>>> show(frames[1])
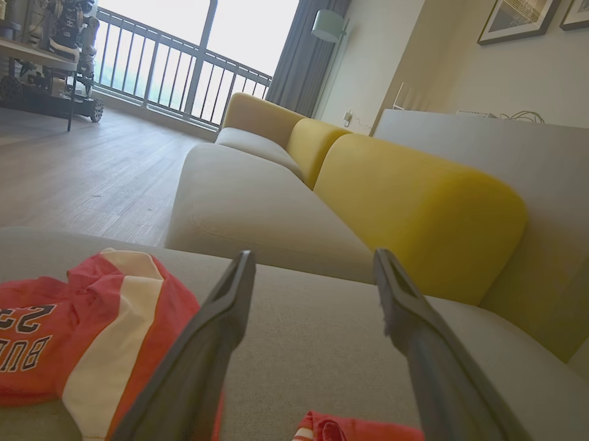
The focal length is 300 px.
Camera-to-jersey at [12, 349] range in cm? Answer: Close to 21.9 cm.
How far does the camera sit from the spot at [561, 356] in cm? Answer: About 80.1 cm from the camera.
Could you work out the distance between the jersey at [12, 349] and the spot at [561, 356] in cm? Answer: About 119.8 cm, straight-line.
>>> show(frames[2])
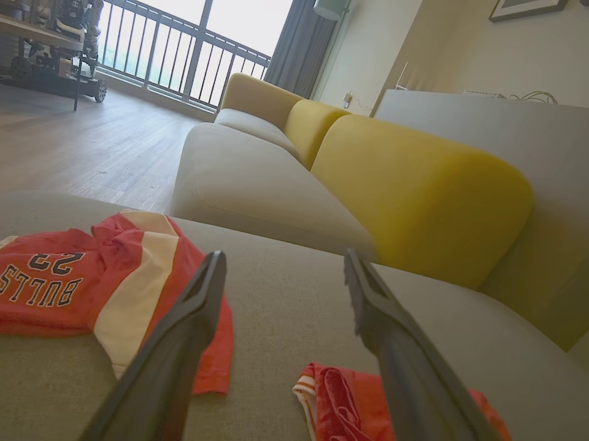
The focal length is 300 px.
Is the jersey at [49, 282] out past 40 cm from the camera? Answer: no
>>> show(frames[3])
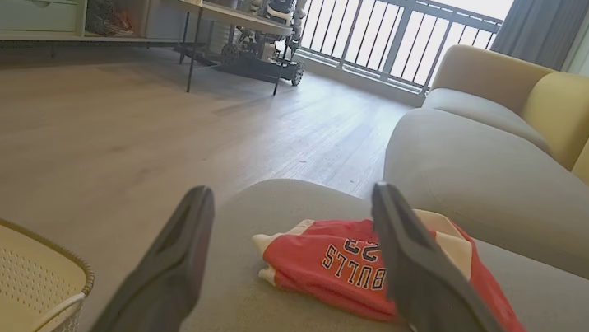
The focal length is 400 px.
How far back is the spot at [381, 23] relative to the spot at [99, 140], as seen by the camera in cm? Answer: I'd say 262.4 cm.
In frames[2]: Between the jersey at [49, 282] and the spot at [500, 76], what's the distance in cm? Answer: Estimated: 186.0 cm.
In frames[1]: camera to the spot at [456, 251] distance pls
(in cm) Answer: Around 81.3 cm.
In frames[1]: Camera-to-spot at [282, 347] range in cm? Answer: Looks like 34.0 cm.
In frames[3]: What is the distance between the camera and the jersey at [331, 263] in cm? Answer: It's about 36.8 cm away.
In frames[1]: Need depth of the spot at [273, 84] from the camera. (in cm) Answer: About 365.5 cm from the camera.
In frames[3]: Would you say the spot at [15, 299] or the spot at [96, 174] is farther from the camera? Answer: The farther one is the spot at [96, 174].
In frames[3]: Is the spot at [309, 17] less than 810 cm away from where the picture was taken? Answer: yes
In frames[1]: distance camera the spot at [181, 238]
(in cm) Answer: I'd say 69.7 cm.
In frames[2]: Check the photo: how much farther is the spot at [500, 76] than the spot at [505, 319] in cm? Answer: Something like 84.2 cm.
